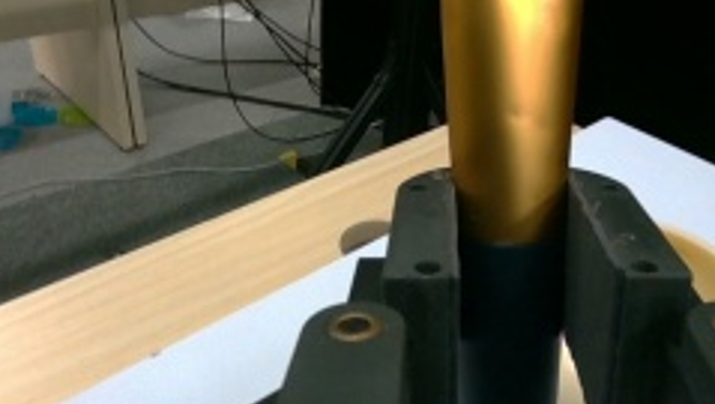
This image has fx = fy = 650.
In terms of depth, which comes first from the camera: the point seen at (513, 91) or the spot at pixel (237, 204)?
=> The closer one is the point seen at (513, 91).
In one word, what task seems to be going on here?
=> Grasping
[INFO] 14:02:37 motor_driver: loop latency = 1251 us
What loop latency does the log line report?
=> 1251 us
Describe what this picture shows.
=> A dark gripper holds a shiny gold and dark cylinder upright above a table with a white surface and a wooden edge, with cables and a grey floor in the background.
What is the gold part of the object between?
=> The two dark gripper jaws
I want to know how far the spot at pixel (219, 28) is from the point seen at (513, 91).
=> About 2497 mm, straight-line.
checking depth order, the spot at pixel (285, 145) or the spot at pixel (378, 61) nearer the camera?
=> The spot at pixel (378, 61) sits closer.
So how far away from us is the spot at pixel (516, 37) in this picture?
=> It's 81 mm away.
